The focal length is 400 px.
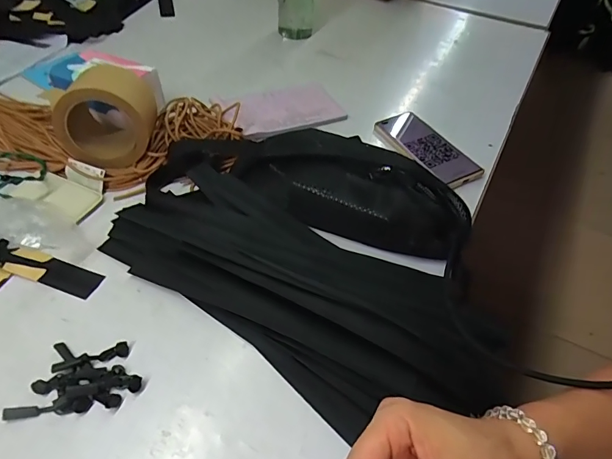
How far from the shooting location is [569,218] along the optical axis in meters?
1.702

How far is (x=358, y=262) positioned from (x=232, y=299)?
0.470 ft

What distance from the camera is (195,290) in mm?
399

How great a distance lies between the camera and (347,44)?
855mm

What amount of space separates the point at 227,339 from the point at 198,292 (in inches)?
2.24

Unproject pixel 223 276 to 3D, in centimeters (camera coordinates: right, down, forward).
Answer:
(-8.4, 4.8, 40.1)

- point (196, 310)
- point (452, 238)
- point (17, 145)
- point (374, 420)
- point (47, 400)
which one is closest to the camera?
point (374, 420)

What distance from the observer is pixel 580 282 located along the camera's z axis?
1.827 meters

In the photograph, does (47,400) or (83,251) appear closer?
(47,400)

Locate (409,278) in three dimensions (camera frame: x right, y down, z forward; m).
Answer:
(0.113, 0.053, 0.434)

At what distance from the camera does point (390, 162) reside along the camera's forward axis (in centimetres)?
52.4

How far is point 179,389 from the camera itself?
345 millimetres

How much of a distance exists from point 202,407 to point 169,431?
3.0cm

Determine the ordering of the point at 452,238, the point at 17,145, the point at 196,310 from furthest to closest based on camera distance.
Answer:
the point at 17,145 → the point at 452,238 → the point at 196,310

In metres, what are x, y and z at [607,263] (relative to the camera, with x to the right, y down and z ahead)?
(1.346, 0.151, 1.780)

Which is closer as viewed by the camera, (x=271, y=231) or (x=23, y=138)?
(x=271, y=231)

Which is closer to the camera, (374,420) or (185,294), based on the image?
(374,420)

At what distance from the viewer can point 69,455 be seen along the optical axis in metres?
0.308

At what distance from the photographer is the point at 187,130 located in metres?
0.547

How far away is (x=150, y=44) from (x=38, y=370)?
721 mm

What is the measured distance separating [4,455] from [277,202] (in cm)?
32.4

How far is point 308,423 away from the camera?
1.099ft

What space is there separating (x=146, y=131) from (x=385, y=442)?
419 millimetres
